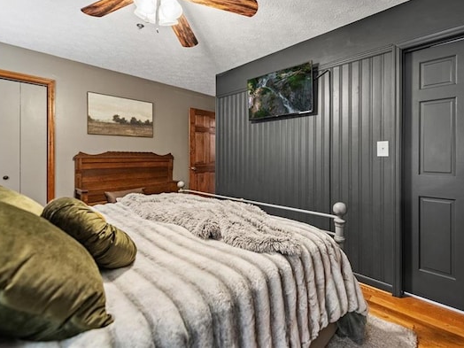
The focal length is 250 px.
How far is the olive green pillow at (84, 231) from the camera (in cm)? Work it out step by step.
Opposite edges: (55, 199), (129, 265)
Physical size ~ 38.3 cm
Size in the image = sqrt((129 - 55)**2 + (265 - 199)**2) = 99 px
Distance from the camera = focal length * physical size / size in the image = 250 * 38.3 / 99 = 96.7 cm
